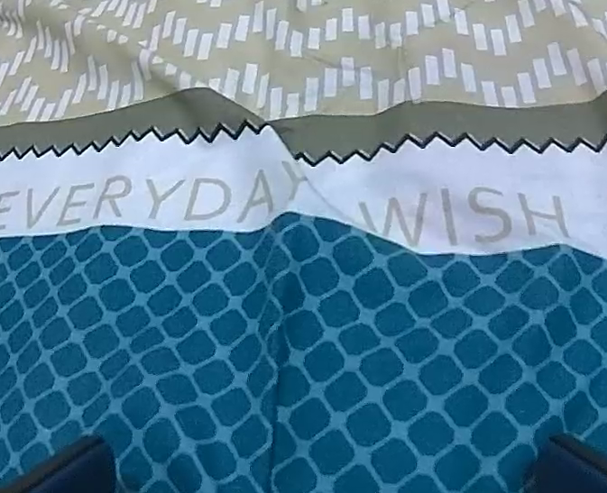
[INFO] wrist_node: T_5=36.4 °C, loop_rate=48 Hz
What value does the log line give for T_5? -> The log line gives T_5 as 36.4 °C.
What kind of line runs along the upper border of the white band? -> A dark zigzag line
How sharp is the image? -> Slightly soft and grainy
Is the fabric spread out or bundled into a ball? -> Spread out, with some creases
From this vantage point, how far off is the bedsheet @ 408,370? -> 17.1 centimeters
